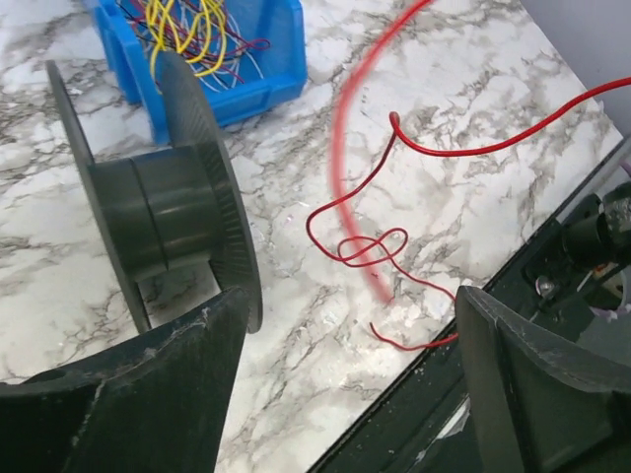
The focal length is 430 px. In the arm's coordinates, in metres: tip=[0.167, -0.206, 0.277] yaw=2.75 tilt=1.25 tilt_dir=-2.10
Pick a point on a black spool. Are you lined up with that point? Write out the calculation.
Black spool: pixel (166, 202)
Going straight down, the gripper lands at: (250, 359)
Offset right in the image ≈ -0.076 m
Offset up in the image ≈ 0.079 m
Image right, in the arm's axes = (cos(yaw), sin(yaw)) = (cos(2.75), sin(2.75)) = (-0.924, 0.382)
Image up, in the arm's axes = (-sin(yaw), cos(yaw)) = (-0.382, -0.924)
Move = offset right × image right + offset up × image up = -0.076 × (-0.924, 0.382) + 0.079 × (-0.382, -0.924) = (0.040, -0.102) m
New position = tip + move = (0.167, -0.206) + (0.040, -0.102) = (0.207, -0.308) m
Length of the move = √(0.040² + (-0.102)²) = 0.110 m
Lined up (within 0.02 m)? 0.110 ≥ 0.02, so no
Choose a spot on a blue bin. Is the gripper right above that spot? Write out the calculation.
Blue bin: pixel (270, 19)
Going straight down, the gripper lands at: (250, 359)
Offset right in the image ≈ -0.022 m (measured in the arm's xy plane; from this camera angle, the point appears right of the landing spot)
Offset up in the image ≈ 0.304 m
Image right, in the arm's axes = (cos(yaw), sin(yaw)) = (cos(2.75), sin(2.75)) = (-0.924, 0.382)
Image up, in the arm's axes = (-sin(yaw), cos(yaw)) = (-0.382, -0.924)
Move = offset right × image right + offset up × image up = -0.022 × (-0.924, 0.382) + 0.304 × (-0.382, -0.924) = (-0.096, -0.289) m
New position = tip + move = (0.167, -0.206) + (-0.096, -0.289) = (0.071, -0.495) m
Length of the move = √((-0.096)² + (-0.289)²) = 0.305 m
Lined up (within 0.02 m)? 0.305 ≥ 0.02, so no
